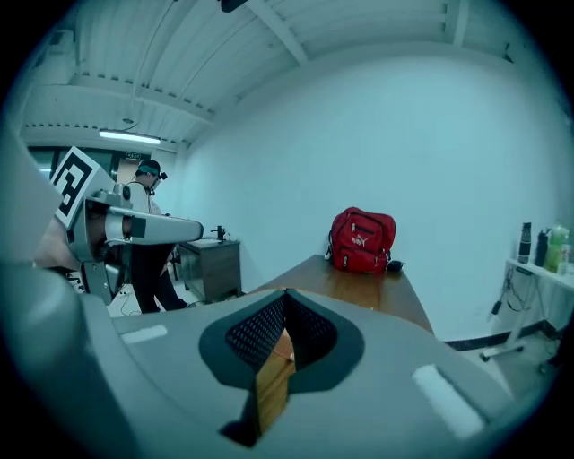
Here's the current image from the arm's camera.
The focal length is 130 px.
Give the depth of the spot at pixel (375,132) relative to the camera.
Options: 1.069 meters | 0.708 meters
0.708 meters
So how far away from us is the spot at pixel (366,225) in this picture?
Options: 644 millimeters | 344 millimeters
644 millimeters
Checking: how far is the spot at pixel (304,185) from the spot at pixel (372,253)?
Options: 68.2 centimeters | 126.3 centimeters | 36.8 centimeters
68.2 centimeters
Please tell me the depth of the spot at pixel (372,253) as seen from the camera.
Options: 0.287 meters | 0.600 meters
0.600 meters
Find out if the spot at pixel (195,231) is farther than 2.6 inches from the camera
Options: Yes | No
Yes
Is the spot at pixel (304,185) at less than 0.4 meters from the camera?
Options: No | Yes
No
